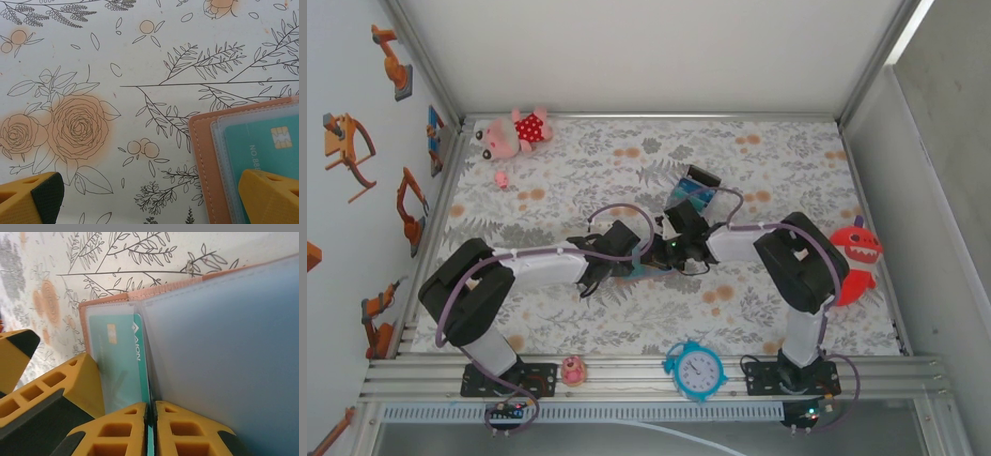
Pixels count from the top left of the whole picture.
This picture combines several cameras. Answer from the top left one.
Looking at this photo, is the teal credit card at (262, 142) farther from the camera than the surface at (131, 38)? No
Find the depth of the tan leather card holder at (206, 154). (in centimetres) 10.5 centimetres, roughly.
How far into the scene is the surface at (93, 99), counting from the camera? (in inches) About 4.6 inches from the camera.
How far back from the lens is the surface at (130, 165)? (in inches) Close to 4.3 inches.
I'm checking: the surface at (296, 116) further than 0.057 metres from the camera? Yes
